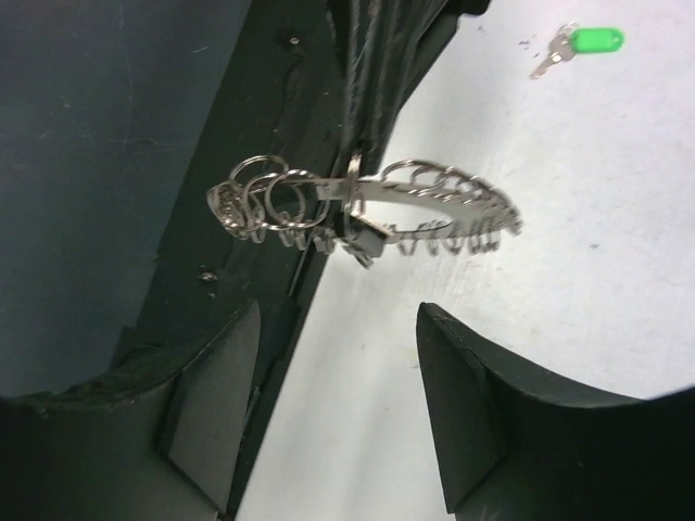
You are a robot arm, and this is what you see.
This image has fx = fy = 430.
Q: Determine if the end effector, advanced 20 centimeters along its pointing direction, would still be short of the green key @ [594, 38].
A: Yes
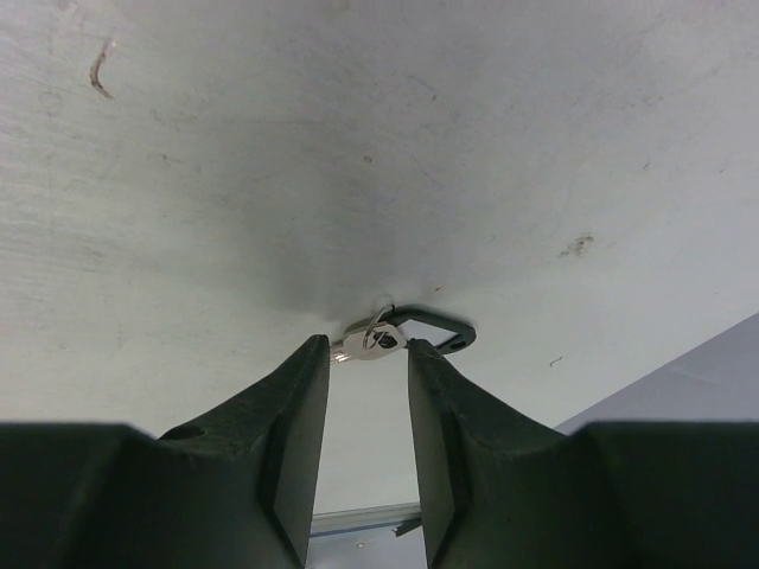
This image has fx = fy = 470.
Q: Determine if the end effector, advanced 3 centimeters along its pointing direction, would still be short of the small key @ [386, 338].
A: No
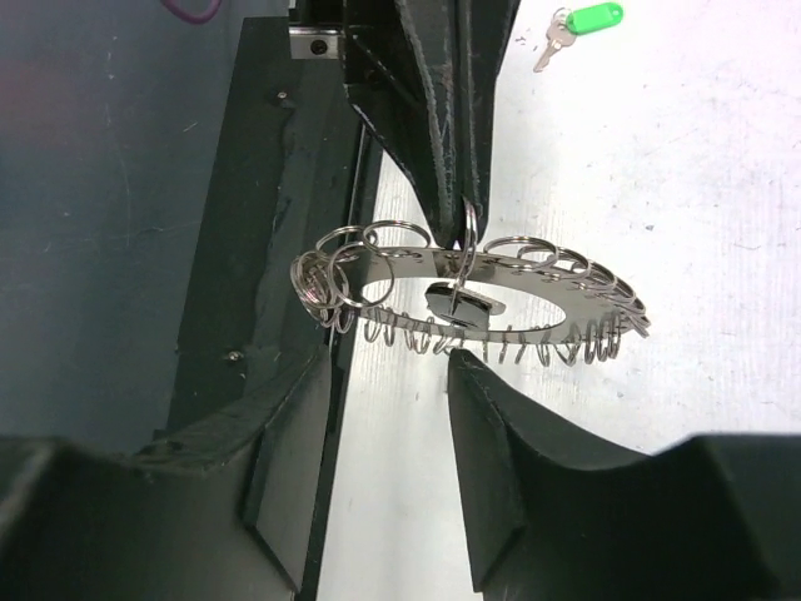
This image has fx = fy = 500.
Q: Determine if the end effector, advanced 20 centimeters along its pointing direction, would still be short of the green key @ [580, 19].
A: Yes
